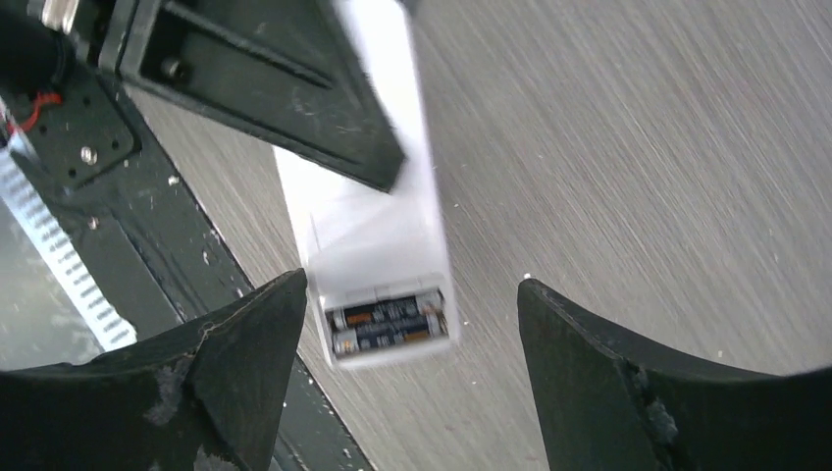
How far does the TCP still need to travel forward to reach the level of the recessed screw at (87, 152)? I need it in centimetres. 17.7 cm.
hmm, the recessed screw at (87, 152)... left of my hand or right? Left.
